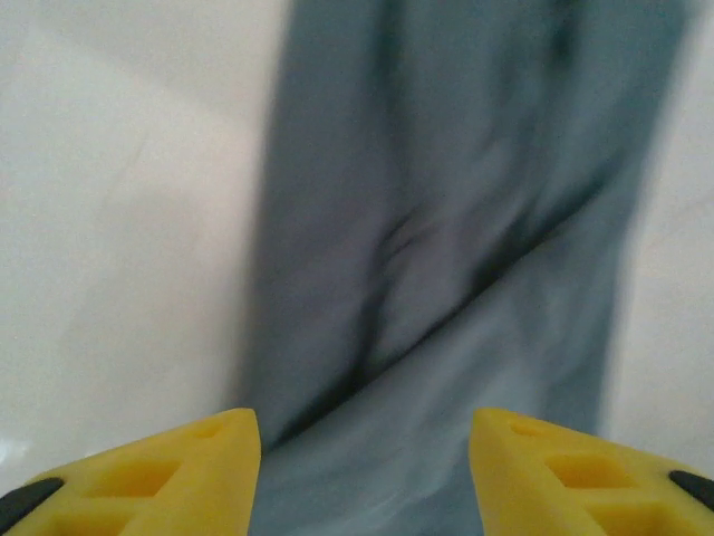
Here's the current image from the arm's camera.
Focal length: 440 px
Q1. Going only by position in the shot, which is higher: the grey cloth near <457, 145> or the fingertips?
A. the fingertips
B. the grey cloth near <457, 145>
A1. B

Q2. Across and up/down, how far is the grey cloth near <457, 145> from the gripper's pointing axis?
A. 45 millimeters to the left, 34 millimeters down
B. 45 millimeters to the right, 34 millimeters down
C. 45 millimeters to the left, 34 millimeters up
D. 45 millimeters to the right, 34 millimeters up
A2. D

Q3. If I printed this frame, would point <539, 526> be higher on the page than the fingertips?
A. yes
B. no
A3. B

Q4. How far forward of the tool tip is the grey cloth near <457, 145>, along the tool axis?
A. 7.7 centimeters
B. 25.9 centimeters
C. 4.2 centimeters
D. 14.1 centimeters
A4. D

